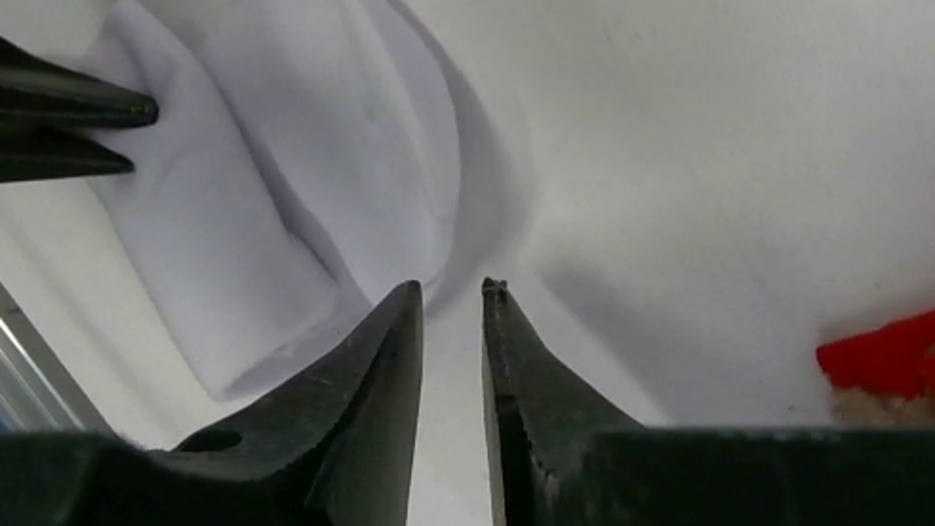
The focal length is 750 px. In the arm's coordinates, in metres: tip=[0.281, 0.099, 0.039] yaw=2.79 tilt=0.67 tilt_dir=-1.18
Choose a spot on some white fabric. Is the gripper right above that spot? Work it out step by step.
White fabric: pixel (332, 105)
Going straight down, the gripper lands at: (513, 245)
Offset right in the picture ~ -0.044 m
Offset up in the picture ~ 0.029 m
Picture right, in the arm's axes = (cos(yaw), sin(yaw)) = (cos(2.79), sin(2.79)) = (-0.939, 0.344)
Picture up, in the arm's axes = (-sin(yaw), cos(yaw)) = (-0.344, -0.939)
Move = offset right * picture right + offset up * picture up = -0.044 * (-0.939, 0.344) + 0.029 * (-0.344, -0.939) = (0.031, -0.042) m
Target = tip + move = (0.281, 0.099) + (0.031, -0.042) = (0.312, 0.057) m
Length of the move = sqrt(0.031**2 + (-0.042)**2) = 0.052 m
Lined up (within 0.02 m)? 0.052 >= 0.02, so no
